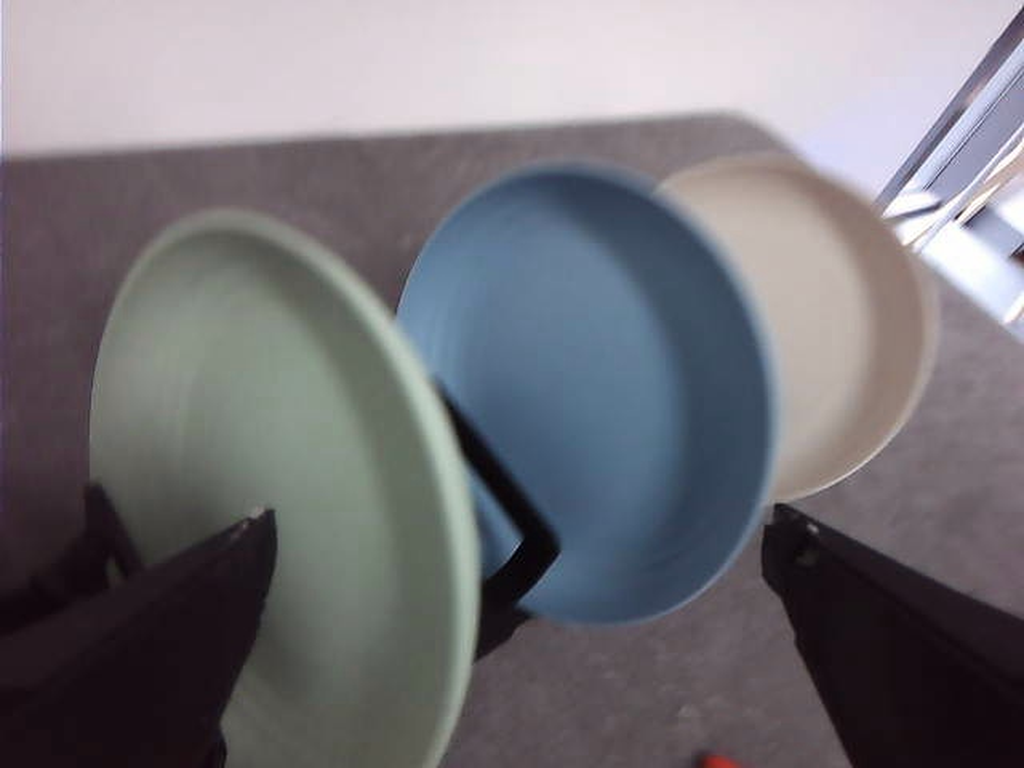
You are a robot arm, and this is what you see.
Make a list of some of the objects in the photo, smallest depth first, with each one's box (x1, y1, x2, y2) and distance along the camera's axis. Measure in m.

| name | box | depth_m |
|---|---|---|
| green plate | [90, 211, 480, 768] | 0.241 |
| blue plate | [398, 166, 774, 622] | 0.320 |
| beige plate | [661, 155, 938, 501] | 0.408 |

